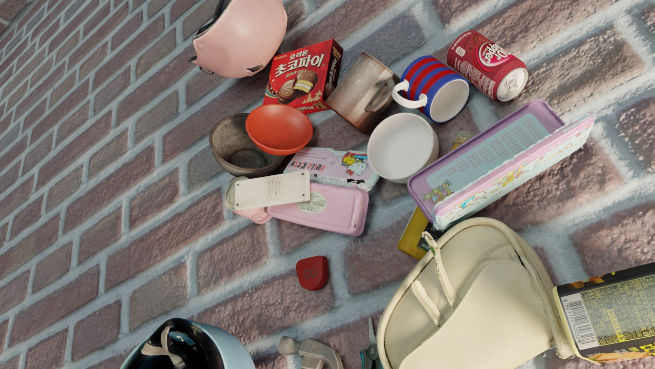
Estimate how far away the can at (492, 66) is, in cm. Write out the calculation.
Edges: (453, 41), (522, 91)
Physical span parallel to the image plane: about 12.3 cm
Span in the image = sqrt((522 - 453)^2 + (91 - 41)^2) = 85 px
Focal length: about 470 px
Depth = focal length * physical span / span in the image = 470 * 12.3 / 85 = 68.0 cm
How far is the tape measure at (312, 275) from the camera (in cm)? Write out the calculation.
Edges: (312, 256), (312, 290)
Physical span parallel to the image plane: about 5.4 cm
Span in the image = 290 - 256 = 34 px
Depth = focal length * physical span / span in the image = 470 * 5.4 / 34 = 74.6 cm
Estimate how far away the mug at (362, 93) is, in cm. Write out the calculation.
Edges: (386, 66), (345, 120)
Physical span parallel to the image plane: about 11.1 cm
Span in the image = sqrt((386 - 345)^2 + (120 - 66)^2) = 68 px
Depth = focal length * physical span / span in the image = 470 * 11.1 / 68 = 76.7 cm
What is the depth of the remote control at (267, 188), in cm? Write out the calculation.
Edges: (234, 198), (309, 186)
Physical span parallel to the image plane: about 12.8 cm
Span in the image = sqrt((309 - 234)^2 + (198 - 186)^2) = 76 px
Depth = focal length * physical span / span in the image = 470 * 12.8 / 76 = 79.2 cm
